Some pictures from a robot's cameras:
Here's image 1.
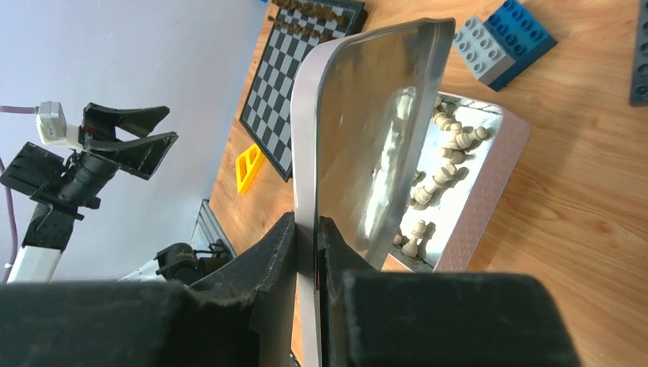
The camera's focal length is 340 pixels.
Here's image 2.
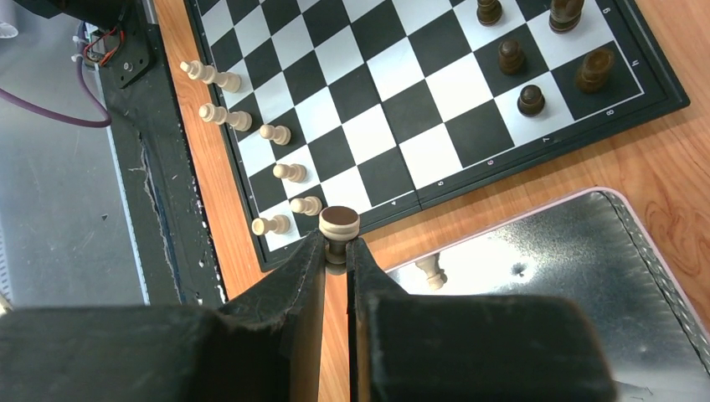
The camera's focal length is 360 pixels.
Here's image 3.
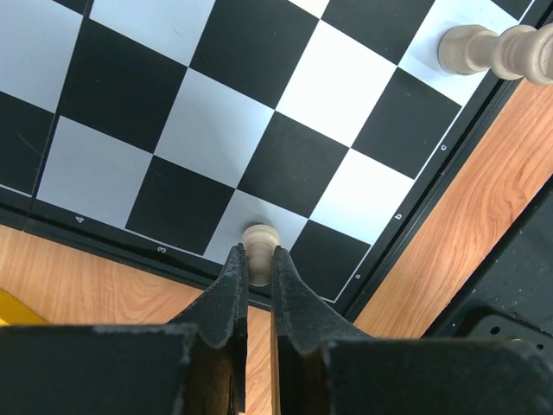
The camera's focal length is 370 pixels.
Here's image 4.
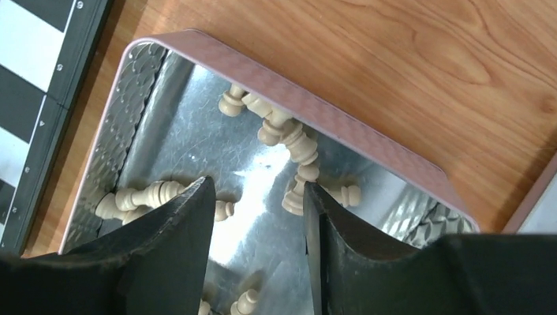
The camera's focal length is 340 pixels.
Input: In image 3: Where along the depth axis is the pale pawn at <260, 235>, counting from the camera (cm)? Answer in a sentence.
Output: I'd say 15.5 cm.
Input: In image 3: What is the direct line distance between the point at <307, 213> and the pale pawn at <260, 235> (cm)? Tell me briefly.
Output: Around 2.4 cm, point to point.
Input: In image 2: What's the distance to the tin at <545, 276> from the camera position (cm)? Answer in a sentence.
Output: That's 23.6 cm.
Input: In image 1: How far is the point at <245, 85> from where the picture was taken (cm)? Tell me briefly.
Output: Looks like 90.4 cm.
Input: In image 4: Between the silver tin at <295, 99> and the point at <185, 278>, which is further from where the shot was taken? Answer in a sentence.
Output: The silver tin at <295, 99> is further away.
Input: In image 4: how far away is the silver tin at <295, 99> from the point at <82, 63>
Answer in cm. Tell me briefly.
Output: Looks like 11.1 cm.
